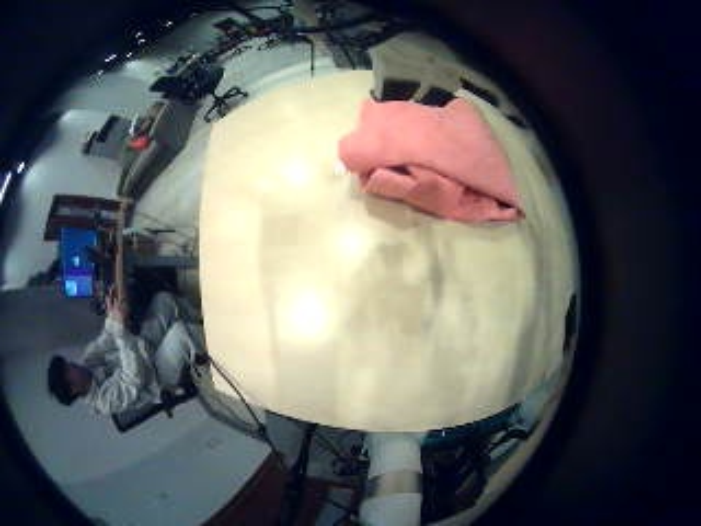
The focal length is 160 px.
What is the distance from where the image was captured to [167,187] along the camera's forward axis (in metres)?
1.90

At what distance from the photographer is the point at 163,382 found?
0.74 metres

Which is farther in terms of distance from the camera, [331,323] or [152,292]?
[152,292]

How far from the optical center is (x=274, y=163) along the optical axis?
9.94 inches

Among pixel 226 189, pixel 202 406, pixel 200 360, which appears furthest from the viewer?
pixel 202 406

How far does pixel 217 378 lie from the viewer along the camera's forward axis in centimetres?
35.8

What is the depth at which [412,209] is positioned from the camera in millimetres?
170

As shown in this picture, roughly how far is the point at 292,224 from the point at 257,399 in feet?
1.15

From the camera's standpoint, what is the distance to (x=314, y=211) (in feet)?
0.76

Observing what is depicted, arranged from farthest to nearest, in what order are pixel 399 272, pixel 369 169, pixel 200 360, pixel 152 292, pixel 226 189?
pixel 152 292 → pixel 200 360 → pixel 226 189 → pixel 399 272 → pixel 369 169

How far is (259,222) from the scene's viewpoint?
0.899 feet

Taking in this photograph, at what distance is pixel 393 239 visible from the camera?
0.614ft

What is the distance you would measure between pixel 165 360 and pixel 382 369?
979 millimetres

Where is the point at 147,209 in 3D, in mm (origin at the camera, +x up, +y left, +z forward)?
(1549, 2595, 2271)

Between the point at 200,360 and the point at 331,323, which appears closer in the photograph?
the point at 331,323

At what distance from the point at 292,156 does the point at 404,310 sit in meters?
0.30

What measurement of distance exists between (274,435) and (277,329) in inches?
19.57

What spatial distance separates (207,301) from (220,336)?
0.09 m

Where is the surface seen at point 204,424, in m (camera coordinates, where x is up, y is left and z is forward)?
(-1.467, 0.898, 1.370)

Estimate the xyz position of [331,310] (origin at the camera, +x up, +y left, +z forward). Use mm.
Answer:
(-27, -66, 231)

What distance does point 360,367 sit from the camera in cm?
21.7

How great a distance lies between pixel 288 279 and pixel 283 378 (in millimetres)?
177

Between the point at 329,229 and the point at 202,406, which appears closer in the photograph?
the point at 329,229
